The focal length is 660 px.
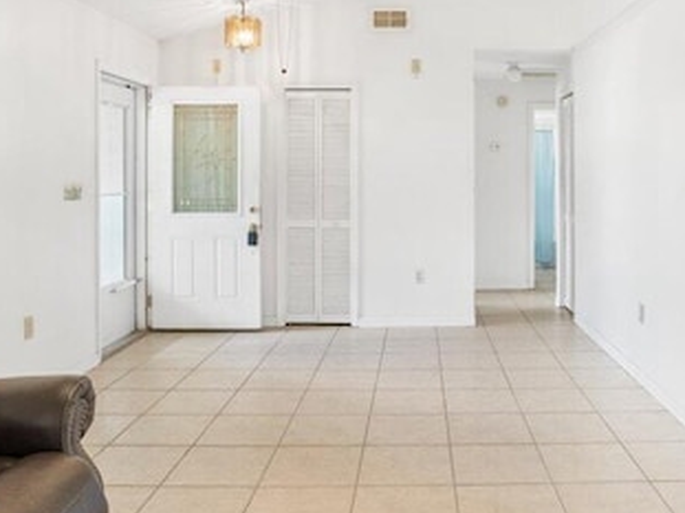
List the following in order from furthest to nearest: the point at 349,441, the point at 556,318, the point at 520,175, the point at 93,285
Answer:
the point at 520,175, the point at 556,318, the point at 93,285, the point at 349,441

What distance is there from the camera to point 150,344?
17.5ft

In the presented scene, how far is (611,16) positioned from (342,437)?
406 cm

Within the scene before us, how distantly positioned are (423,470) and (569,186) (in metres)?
3.70

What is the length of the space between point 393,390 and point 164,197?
2.60m

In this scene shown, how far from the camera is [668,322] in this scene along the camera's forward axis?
3472 millimetres

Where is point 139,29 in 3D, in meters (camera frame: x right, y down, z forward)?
(-1.56, -1.79, 5.23)

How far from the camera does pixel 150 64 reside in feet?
17.9

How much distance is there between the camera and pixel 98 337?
4.86 m

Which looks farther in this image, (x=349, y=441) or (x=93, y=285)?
(x=93, y=285)

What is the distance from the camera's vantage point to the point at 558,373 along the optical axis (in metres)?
4.24

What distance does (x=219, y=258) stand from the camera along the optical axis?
552cm

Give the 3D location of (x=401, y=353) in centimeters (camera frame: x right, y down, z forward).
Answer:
(45, 68, 485)

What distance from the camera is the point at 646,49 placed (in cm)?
363

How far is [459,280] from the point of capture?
5.56m

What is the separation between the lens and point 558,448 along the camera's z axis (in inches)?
122

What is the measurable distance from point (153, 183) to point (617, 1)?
163 inches

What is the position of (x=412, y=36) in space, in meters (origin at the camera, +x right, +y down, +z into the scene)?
(0.60, -1.86, 5.34)

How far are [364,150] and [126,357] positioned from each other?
236cm

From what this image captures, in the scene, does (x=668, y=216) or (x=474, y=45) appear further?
(x=474, y=45)

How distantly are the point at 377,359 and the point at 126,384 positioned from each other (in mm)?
1596

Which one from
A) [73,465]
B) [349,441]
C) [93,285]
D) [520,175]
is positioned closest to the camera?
[73,465]

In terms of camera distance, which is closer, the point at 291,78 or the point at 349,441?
the point at 349,441
